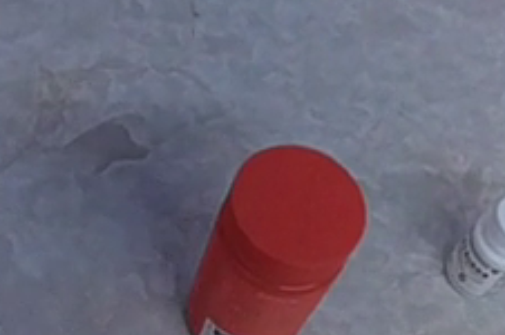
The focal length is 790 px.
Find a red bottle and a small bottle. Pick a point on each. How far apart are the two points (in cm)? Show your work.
Red bottle: pixel (278, 282), depth ~ 27.8 cm
Small bottle: pixel (497, 242), depth ~ 37.9 cm
Gap in the image plane ~ 9.6 cm
Depth gap = 37.9 - 27.8 = 10.1 cm
Straight-line distance = sqrt(gap in the image plane**2 + depth gap**2) = sqrt(9.6**2 + 10.1**2) = 13.9 cm
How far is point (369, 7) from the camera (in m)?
0.529
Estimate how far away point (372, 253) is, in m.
0.409
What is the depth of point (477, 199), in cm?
45.6
